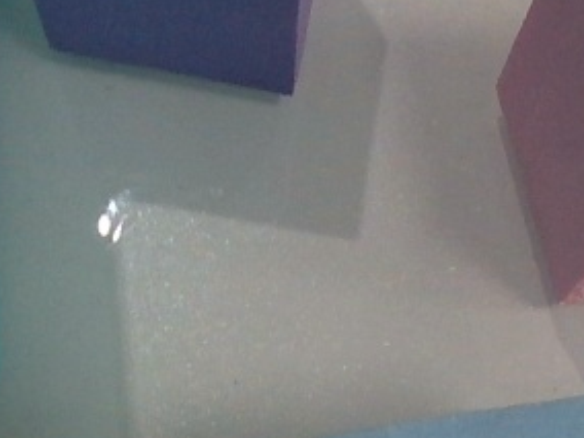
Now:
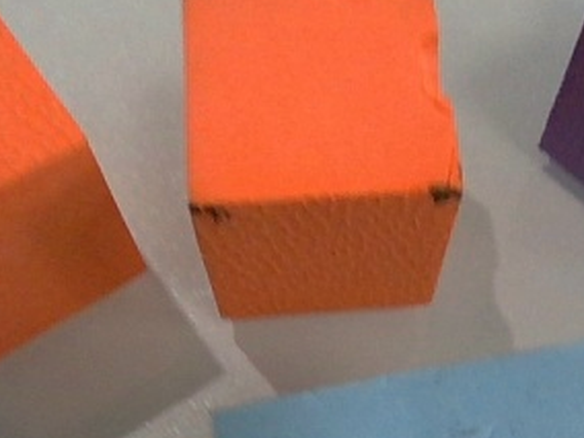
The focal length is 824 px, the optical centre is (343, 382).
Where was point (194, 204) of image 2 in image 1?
out of view
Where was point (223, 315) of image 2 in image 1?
out of view
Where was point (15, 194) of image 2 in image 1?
out of view
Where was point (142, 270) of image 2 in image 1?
out of view
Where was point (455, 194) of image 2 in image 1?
out of view
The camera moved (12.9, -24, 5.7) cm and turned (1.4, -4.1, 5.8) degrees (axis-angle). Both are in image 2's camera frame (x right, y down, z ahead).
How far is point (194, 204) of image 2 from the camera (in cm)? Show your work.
In image 1: out of view, so can't triangulate
Depth by eye ≈ 16.8 cm
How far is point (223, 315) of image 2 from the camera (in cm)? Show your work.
In image 1: out of view, so can't triangulate
Depth by eye ≈ 22.4 cm
